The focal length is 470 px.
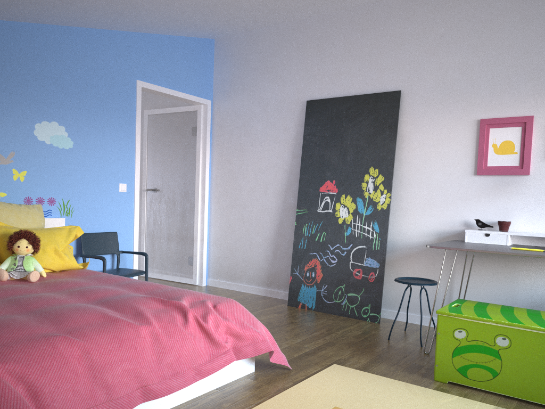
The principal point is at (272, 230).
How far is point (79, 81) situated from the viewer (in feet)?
13.3

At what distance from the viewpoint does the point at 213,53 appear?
5362mm

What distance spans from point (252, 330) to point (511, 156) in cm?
247

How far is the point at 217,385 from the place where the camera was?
100.0 inches

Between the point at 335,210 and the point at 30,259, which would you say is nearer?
the point at 30,259

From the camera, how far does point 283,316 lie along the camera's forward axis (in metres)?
4.16

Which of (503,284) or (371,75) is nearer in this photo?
(503,284)

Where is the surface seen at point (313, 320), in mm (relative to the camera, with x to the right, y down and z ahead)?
(350, 778, 4056)

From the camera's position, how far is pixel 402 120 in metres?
4.11

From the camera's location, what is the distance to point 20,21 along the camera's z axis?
3.61m

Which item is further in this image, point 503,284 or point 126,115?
point 126,115

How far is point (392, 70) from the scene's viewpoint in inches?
163

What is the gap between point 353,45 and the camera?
172 inches

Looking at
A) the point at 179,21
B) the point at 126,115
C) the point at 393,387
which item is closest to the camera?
the point at 393,387

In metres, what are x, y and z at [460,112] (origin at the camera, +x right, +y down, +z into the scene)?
(1.52, -0.96, 3.83)

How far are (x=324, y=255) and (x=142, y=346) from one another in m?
2.54

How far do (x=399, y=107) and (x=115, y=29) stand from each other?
104 inches

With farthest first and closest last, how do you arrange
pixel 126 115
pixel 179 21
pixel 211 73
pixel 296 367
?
1. pixel 211 73
2. pixel 126 115
3. pixel 179 21
4. pixel 296 367

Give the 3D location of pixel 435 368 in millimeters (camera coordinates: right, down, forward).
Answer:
(950, 805, 2755)

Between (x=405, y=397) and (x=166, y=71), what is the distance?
3866 millimetres

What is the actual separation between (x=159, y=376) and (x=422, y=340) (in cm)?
222

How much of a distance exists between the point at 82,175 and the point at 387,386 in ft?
10.1

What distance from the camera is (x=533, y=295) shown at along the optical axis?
3559 mm
